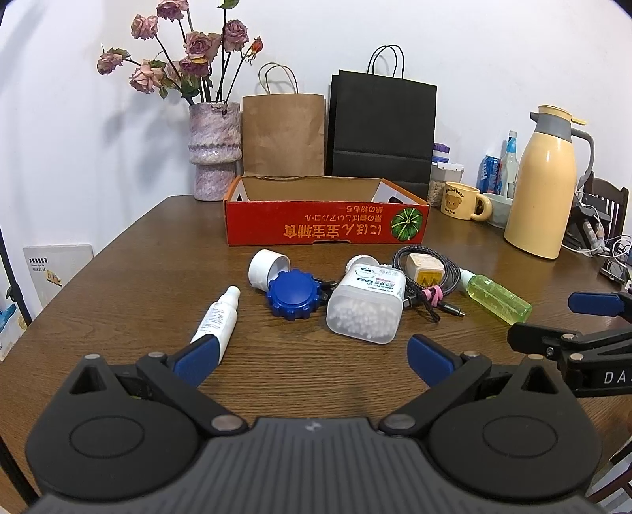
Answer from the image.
Based on this photo, what's the distance between the white cap @ (x=268, y=269) and the white spray bottle @ (x=219, y=314)? Measure in inches.
=> 3.2 inches.
Estimate depth: the brown paper bag @ (x=283, y=135). Measure in inches.
=> 26.4 inches.
What is the Euclidean distance between the open red cardboard box @ (x=326, y=229) and the surface at (x=130, y=273)? Measure in inches.
=> 11.7 inches.
Work out how far the surface at (x=211, y=107) is from the camera's viewpoint. Measure in inches.
=> 22.2 inches.
Estimate how far from the lens the yellow charger @ (x=429, y=275) is. Measure in inches.
=> 13.3 inches.
